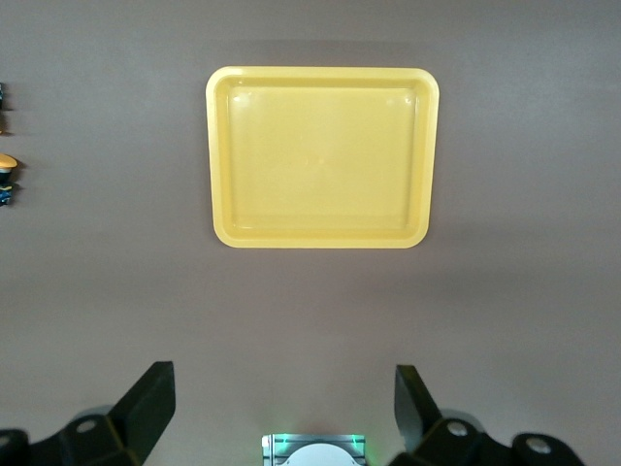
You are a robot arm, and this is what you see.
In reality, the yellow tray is 33.3 cm wide.
